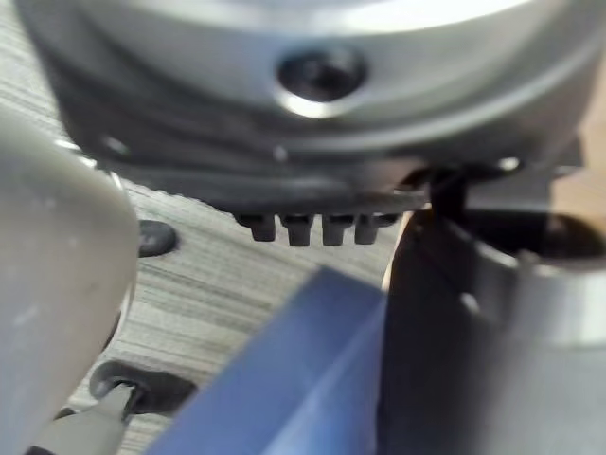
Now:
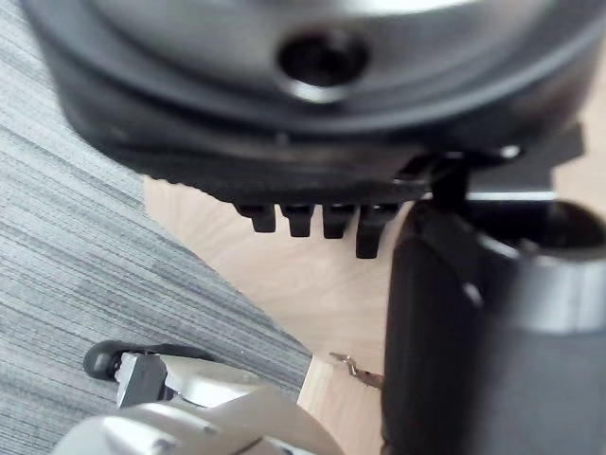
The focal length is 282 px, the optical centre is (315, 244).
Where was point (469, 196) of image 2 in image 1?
moved
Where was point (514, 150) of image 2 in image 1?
moved
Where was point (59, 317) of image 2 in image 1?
hidden
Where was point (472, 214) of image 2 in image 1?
on the gripper
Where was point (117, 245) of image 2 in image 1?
hidden
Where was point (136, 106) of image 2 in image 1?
moved
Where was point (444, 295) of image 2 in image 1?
on the gripper
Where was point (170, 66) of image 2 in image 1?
moved
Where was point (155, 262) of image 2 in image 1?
hidden
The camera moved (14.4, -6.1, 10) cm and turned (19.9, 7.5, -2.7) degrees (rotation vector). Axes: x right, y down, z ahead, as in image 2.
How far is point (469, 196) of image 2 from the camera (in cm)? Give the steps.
Match in image 1: it moved, so can't triangulate
Depth ≈ 4.6 cm
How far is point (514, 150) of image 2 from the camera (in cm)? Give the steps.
Match in image 1: it moved, so can't triangulate
Depth ≈ 4.5 cm
